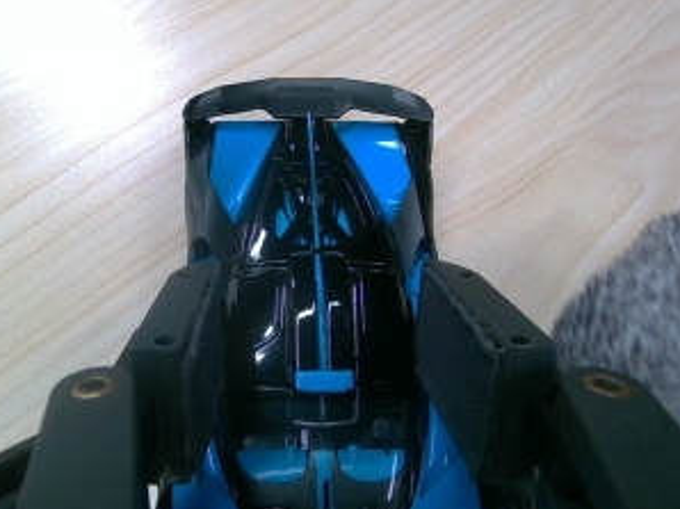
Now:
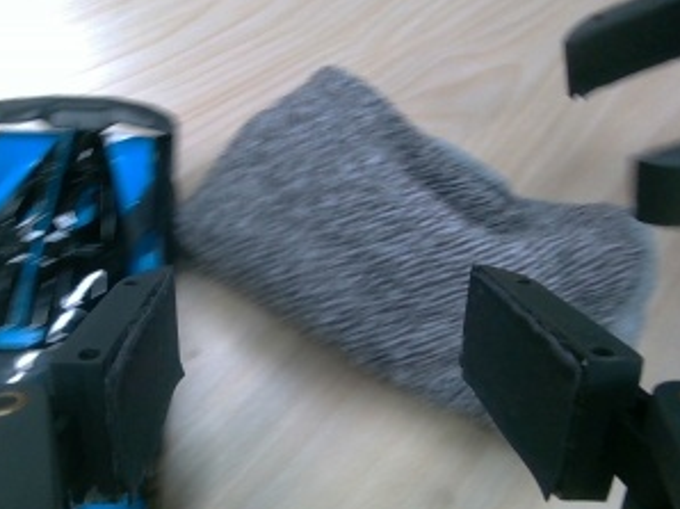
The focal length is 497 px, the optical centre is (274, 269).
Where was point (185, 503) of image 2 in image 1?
out of view
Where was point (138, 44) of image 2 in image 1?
[312, 20]
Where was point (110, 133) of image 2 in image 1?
[347, 121]
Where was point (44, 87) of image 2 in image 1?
[222, 73]
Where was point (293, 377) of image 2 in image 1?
hidden
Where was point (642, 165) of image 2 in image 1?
moved
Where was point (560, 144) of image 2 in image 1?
out of view
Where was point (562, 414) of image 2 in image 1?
on the gripper
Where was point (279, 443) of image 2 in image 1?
hidden
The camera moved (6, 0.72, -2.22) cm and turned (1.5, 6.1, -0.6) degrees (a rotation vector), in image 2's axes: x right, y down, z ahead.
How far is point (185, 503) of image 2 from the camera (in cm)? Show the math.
Match in image 1: out of view, so can't triangulate
Depth by eye ≈ 13.5 cm
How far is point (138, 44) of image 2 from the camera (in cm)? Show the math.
Match in image 1: (312, 20)
Lens distortion: small
With the camera's turn undone = (312, 20) rotated by (-1.5, -6.1, 0.6) degrees = (261, 37)
Disparity in x = 261 - 138 = 123 px
Pixels from centre = 261 - 274 = -13 px
Depth = (focal length * move right - pixels from centre * move ahead) / disparity = (497 * 6 - (-13) * (-2.22)) / 123 = (2982 - 28.86) / 123 = 2953.14 / 123 = 24.0 cm
